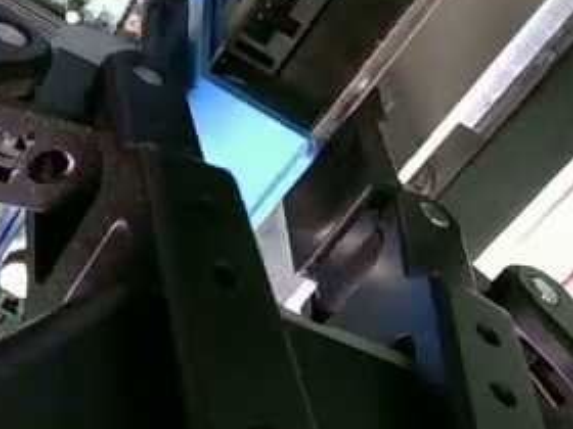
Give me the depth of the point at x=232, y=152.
14.7 centimeters
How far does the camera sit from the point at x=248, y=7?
14.0 centimeters
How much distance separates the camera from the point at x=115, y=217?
9.2 centimeters
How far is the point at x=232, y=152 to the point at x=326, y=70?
2.2 centimeters
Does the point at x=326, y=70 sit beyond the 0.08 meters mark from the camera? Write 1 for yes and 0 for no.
1
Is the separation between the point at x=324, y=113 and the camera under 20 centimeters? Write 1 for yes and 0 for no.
1
